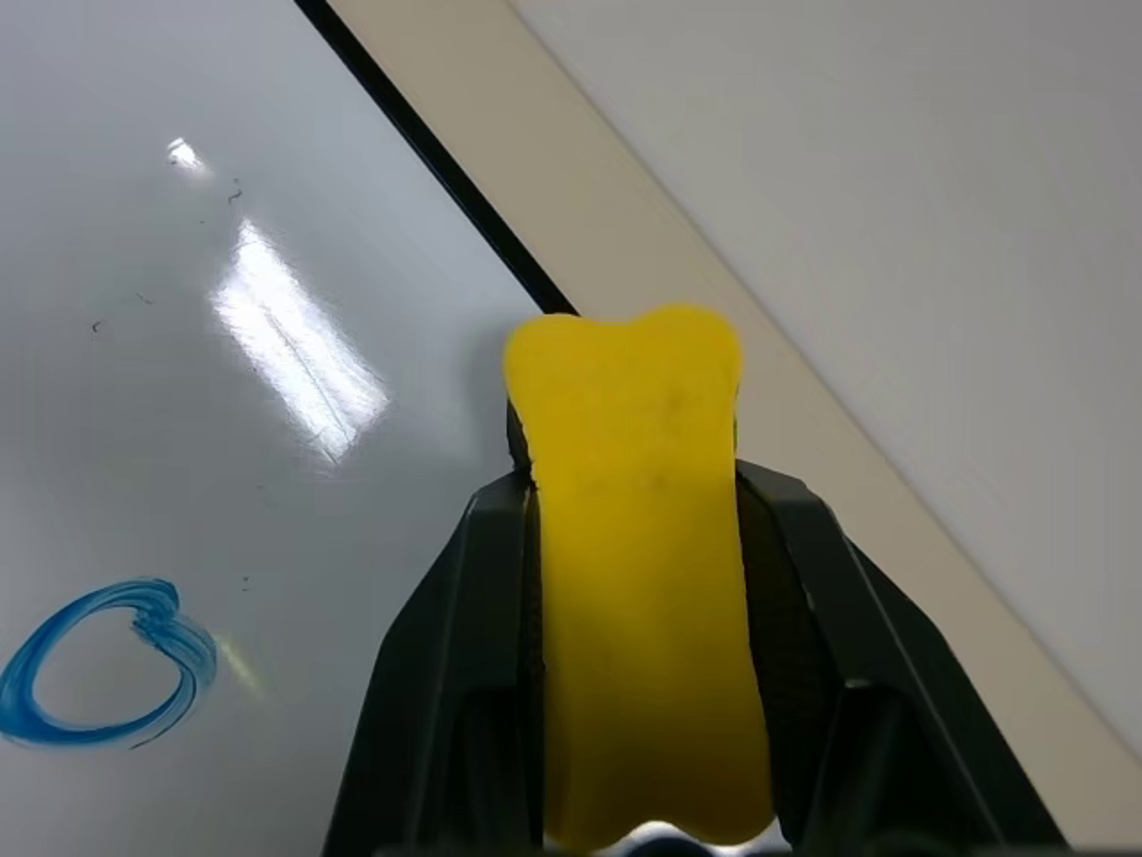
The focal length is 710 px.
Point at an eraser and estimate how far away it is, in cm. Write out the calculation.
Position in the image: (636, 570)
Opposite edges: (620, 322), (655, 817)
Size in pixels = √((655 - 620)² + (817 - 322)²) = 496 px
Actual size ≈ 5.9 cm
Depth = focal length · actual size / size in pixels = 710 · 5.9 / 496 = 8.4 cm
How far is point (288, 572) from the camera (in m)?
0.104
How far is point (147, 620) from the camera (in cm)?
10.0
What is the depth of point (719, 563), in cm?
8.3
